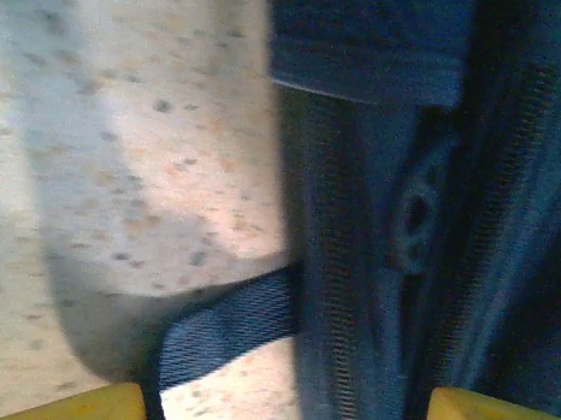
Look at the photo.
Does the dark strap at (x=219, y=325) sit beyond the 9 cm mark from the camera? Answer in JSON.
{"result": true}
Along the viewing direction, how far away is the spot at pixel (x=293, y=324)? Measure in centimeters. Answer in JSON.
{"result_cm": 15.1}
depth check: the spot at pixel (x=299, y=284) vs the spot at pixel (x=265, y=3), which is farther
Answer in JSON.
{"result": "spot at pixel (x=299, y=284)"}
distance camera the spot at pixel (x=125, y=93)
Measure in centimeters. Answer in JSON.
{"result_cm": 9.2}
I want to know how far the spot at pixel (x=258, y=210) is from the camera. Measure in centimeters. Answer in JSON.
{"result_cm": 12.9}
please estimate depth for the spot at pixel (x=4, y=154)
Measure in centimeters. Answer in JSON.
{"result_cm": 7.8}
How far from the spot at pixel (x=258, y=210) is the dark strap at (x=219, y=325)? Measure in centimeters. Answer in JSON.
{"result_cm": 3.4}
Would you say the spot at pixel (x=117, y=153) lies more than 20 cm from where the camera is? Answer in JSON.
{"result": false}
